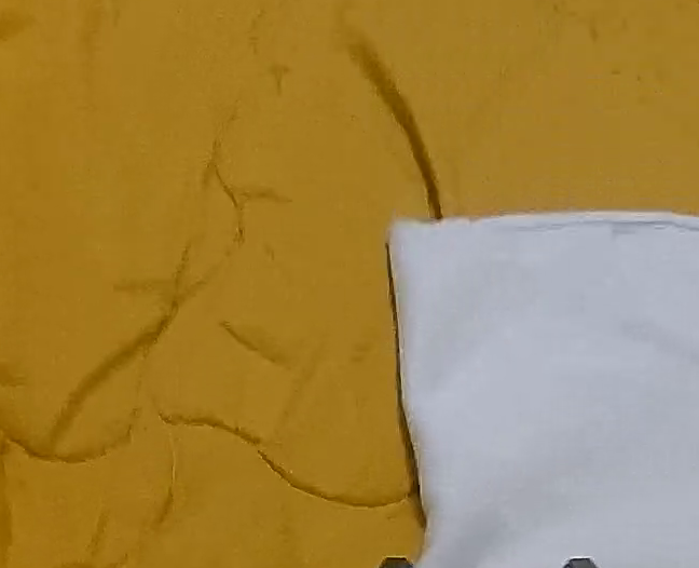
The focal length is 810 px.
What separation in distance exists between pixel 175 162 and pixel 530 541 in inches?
9.19

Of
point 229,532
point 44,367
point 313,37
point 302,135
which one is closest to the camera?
point 229,532

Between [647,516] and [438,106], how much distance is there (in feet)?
0.82

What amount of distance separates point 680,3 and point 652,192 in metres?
0.29

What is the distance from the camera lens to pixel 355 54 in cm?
45.0

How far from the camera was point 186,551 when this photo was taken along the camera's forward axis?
22.8cm

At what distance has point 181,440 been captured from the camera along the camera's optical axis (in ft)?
0.85

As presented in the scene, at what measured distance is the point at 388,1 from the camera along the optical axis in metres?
0.51

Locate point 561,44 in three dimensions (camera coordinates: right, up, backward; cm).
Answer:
(13.3, 16.0, -49.6)

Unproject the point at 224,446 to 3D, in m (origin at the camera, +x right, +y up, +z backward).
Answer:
(-0.042, -0.053, -0.259)

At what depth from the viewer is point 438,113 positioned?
408mm

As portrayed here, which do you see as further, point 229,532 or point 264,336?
point 264,336

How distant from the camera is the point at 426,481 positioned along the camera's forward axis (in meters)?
0.24

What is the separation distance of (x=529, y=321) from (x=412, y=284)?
0.155ft

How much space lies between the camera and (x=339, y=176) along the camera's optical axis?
0.37 meters

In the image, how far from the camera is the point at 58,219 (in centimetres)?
32.8

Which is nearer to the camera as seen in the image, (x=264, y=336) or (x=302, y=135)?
(x=264, y=336)

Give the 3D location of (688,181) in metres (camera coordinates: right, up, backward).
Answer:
(0.178, 0.058, -0.396)

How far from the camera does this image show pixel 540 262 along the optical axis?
32.5cm

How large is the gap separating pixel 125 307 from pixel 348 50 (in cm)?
22.8

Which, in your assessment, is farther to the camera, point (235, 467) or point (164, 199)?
point (164, 199)

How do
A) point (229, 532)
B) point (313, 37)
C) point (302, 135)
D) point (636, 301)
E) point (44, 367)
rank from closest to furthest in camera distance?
point (229, 532)
point (44, 367)
point (636, 301)
point (302, 135)
point (313, 37)

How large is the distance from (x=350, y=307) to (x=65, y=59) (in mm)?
238
